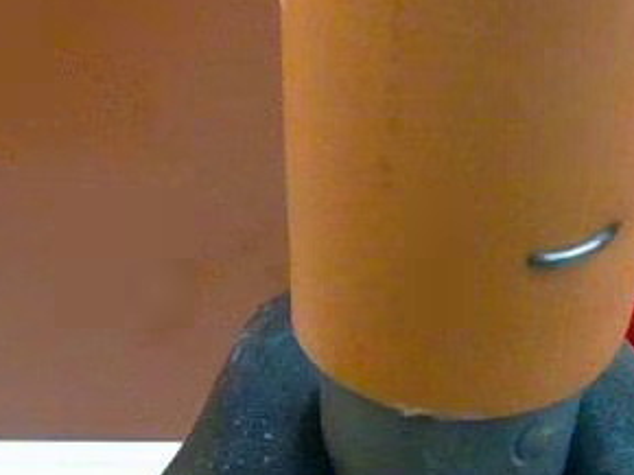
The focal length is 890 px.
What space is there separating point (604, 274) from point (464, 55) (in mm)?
17

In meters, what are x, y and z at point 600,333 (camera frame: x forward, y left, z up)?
(0.059, -0.019, -0.006)

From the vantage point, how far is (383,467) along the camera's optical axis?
6.3 centimetres

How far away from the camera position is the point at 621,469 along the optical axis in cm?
6.3

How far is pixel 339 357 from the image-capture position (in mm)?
60

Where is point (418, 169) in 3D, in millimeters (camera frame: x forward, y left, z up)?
(59, -7, 4)

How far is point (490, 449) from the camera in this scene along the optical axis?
6.0cm

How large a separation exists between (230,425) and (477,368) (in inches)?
0.82

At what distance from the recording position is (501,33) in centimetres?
5.8

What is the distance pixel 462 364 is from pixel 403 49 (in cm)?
2.1

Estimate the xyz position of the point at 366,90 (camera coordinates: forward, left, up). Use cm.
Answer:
(6.1, -0.3, 1.0)

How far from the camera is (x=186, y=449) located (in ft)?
0.223

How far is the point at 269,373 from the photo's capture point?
0.234 ft

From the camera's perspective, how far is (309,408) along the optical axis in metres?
0.069

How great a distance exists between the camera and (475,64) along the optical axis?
59mm
